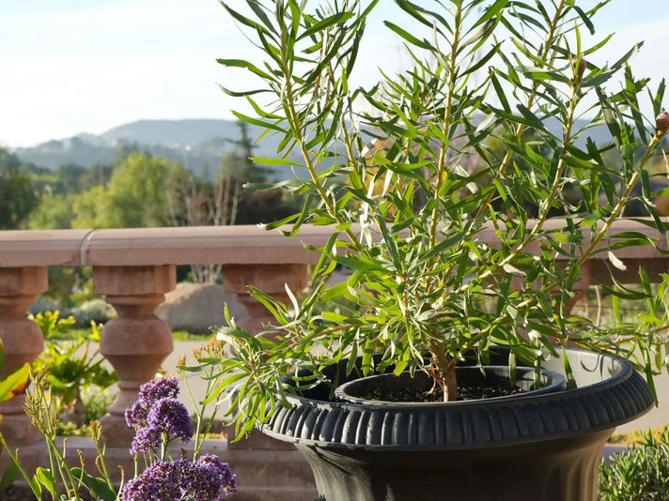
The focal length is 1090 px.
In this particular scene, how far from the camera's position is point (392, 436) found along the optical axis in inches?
88.6

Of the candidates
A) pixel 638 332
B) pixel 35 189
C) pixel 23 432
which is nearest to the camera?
pixel 638 332

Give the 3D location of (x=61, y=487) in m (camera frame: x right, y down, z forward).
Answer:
(-1.06, 0.93, 4.11)

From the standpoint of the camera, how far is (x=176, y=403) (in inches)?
100

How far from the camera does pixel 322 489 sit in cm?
256

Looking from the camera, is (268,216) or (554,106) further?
(268,216)

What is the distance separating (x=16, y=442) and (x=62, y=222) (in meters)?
65.3

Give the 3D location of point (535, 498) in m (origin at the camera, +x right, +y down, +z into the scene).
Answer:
(0.43, 0.54, 2.39)

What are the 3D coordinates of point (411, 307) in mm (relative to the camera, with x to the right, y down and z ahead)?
(161, 123, 2365)

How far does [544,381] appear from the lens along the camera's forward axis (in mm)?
2705

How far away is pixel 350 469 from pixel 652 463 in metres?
1.52

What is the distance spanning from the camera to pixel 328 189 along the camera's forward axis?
254cm

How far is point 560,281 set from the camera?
246 centimetres

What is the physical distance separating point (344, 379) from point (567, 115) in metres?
0.89

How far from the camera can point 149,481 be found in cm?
233

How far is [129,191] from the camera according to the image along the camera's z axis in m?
52.4

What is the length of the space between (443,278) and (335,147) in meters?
0.72

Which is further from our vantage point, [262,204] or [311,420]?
[262,204]

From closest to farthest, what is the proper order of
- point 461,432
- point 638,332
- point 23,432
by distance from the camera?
point 461,432 < point 638,332 < point 23,432

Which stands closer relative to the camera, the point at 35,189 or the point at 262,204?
the point at 262,204

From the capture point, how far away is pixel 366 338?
2.52 meters

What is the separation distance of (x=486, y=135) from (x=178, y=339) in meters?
13.6

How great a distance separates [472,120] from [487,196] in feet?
0.59
